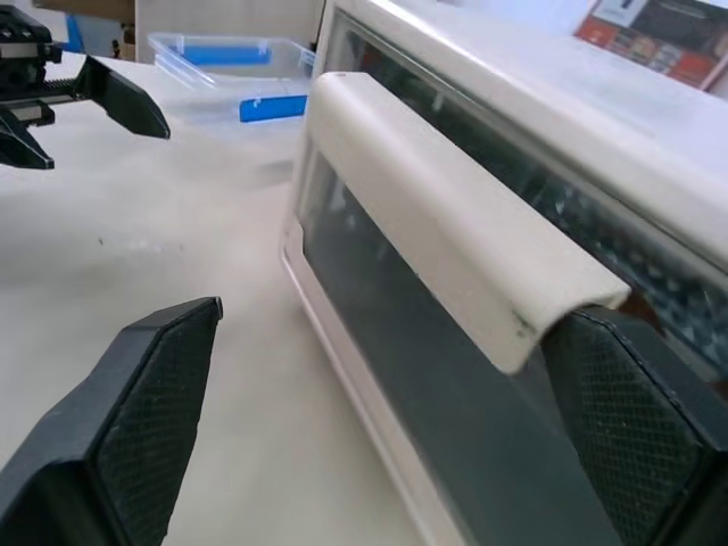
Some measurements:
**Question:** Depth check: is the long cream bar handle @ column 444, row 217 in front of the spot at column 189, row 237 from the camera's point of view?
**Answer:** yes

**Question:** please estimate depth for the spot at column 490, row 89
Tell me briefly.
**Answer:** Roughly 13.9 cm from the viewpoint.

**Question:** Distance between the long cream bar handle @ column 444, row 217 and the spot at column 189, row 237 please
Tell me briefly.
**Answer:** approx 27.7 cm

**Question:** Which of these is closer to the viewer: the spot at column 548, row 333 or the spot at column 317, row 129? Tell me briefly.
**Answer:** Should be the spot at column 548, row 333.

